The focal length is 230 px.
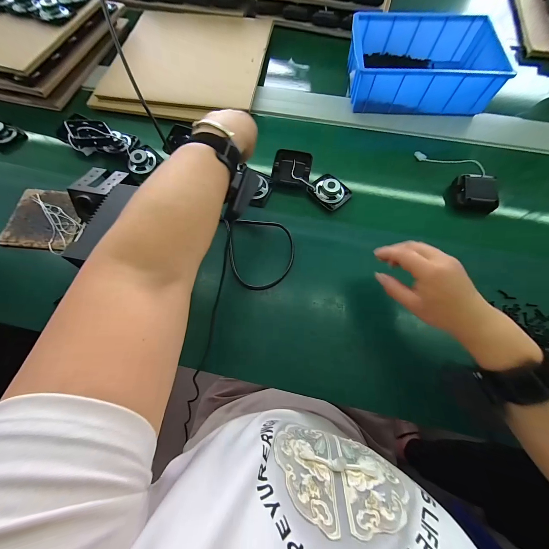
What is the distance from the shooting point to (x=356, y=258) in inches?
19.45

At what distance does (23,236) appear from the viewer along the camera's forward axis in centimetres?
42.2

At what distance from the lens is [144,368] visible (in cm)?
18.3

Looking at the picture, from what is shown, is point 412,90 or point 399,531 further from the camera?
point 412,90

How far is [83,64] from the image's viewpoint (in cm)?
56.4

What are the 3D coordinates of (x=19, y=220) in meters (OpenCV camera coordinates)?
(-0.467, -0.100, 0.427)

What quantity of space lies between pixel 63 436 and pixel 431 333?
0.434 meters

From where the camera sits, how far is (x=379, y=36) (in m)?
0.538

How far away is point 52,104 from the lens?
52.4cm

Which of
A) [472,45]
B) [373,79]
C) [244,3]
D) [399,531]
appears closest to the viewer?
[399,531]

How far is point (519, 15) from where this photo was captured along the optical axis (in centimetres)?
63.8

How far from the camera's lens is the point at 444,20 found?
1.672 ft

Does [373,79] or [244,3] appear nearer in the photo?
[373,79]

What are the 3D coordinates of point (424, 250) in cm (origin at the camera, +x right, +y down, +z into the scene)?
(17.3, -2.8, 26.9)

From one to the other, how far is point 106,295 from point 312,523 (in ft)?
0.784

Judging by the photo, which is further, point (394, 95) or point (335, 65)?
point (335, 65)

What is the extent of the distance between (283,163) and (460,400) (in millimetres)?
479

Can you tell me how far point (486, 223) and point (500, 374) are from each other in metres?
0.318

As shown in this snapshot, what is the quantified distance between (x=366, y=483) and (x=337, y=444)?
0.153 ft

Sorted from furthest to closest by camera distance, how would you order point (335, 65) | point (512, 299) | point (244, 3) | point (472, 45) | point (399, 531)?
point (335, 65)
point (244, 3)
point (472, 45)
point (512, 299)
point (399, 531)

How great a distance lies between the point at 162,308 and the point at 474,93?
69.4cm

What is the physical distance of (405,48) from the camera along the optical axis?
1.821ft

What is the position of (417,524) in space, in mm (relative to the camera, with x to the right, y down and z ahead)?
(124, 217, 203)
